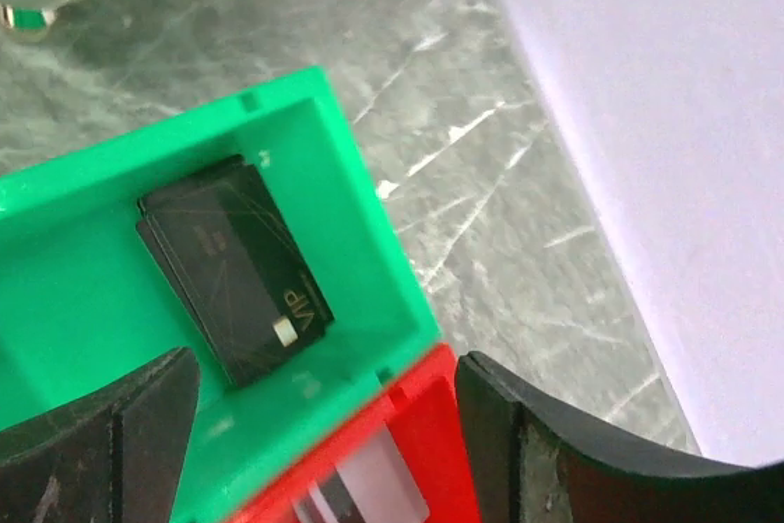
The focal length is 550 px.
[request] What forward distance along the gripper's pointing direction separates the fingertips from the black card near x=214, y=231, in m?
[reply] 0.091 m or so.
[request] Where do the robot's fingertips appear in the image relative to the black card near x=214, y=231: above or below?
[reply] The robot's fingertips appear below the black card near x=214, y=231 in the image.
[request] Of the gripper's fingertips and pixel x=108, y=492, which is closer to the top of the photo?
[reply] The gripper's fingertips are closer to the top edge than pixel x=108, y=492.
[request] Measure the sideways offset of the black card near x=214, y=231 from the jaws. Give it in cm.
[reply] It's 5.5 cm left.
